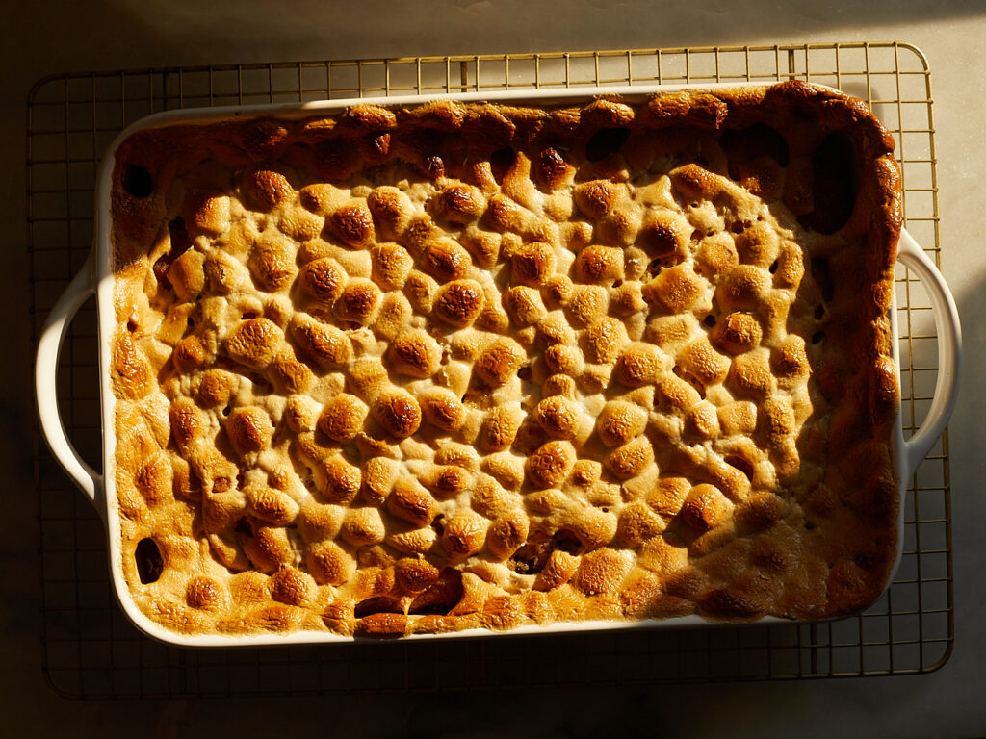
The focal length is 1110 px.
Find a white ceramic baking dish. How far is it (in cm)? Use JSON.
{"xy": [104, 291], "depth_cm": 48.1}
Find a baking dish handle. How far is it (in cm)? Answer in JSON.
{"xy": [50, 373], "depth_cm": 47.9}
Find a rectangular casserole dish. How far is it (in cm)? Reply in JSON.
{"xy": [610, 470], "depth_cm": 48.7}
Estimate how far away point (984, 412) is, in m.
0.56
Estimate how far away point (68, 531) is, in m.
0.55
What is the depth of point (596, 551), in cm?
48.6
